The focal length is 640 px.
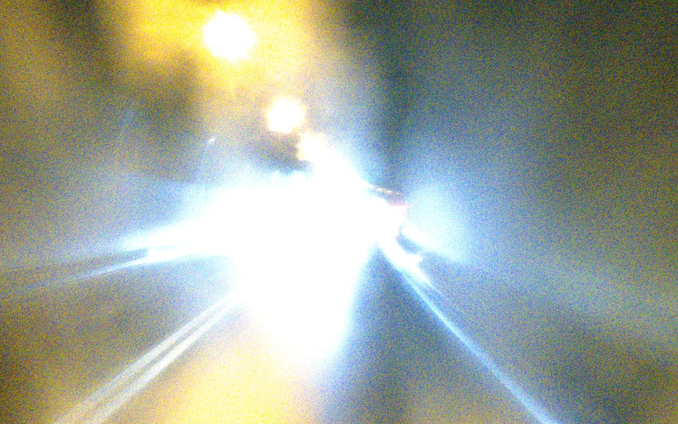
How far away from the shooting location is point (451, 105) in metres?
17.6

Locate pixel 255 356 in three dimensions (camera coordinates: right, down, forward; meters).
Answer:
(-0.89, 1.46, 6.87)

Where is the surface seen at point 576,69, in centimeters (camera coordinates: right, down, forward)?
(325, -186, 878)

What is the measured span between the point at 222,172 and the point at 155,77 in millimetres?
17513

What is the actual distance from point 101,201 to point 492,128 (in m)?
11.5

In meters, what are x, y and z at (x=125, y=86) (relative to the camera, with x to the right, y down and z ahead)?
(-6.00, -3.38, 18.20)

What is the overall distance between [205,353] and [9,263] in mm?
8301

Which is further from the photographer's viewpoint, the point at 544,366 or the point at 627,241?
the point at 627,241

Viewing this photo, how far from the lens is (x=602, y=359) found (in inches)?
246

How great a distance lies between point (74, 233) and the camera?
1693 cm

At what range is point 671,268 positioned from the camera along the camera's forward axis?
6.43m

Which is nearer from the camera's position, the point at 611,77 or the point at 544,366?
the point at 544,366

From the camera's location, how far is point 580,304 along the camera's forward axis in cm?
854

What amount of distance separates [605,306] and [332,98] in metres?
14.7

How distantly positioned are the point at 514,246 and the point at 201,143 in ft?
62.9

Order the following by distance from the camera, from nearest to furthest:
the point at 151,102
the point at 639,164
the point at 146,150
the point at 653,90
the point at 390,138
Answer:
the point at 653,90 < the point at 639,164 < the point at 151,102 < the point at 146,150 < the point at 390,138

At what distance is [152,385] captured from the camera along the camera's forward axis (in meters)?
5.76

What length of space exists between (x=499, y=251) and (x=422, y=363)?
7011 millimetres

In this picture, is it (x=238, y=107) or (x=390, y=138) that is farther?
(x=390, y=138)

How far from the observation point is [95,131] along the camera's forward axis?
18.0 m

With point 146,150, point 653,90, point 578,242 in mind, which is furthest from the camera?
point 146,150

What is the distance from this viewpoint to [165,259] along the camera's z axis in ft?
63.9

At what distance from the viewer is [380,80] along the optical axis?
18013 mm
